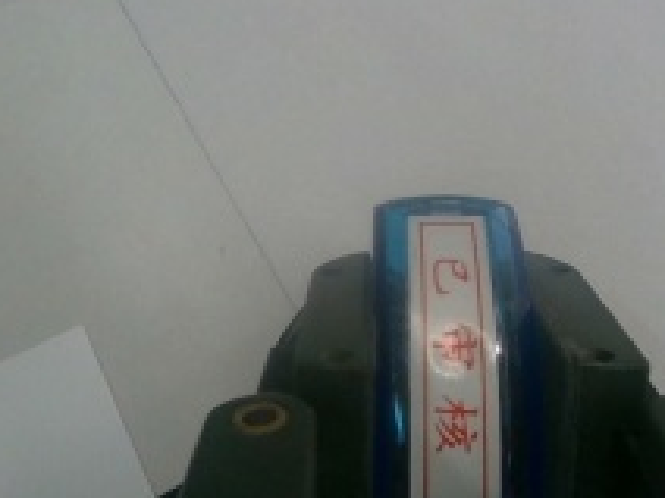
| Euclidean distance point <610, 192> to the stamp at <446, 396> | 105 mm. |
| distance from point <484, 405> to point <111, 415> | 93 mm. |
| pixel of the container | Not in frame. |
